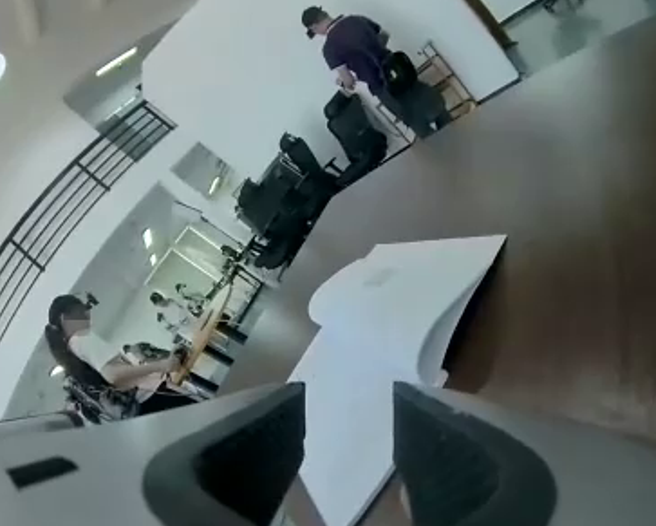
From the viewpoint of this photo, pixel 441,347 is 0.23 meters away.
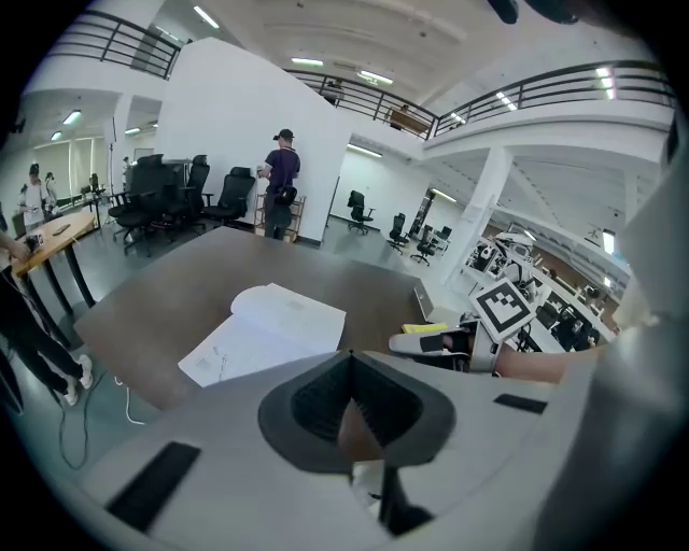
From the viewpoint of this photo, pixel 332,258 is 0.82 meters away.
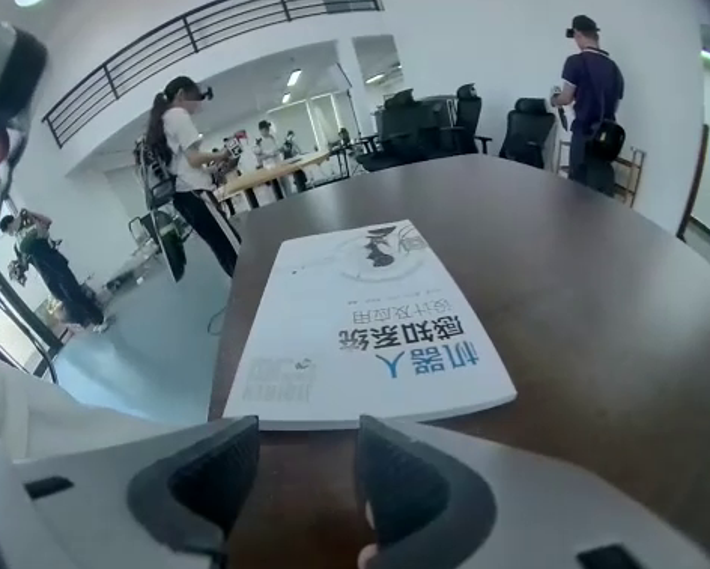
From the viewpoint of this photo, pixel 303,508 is 0.09 meters away.
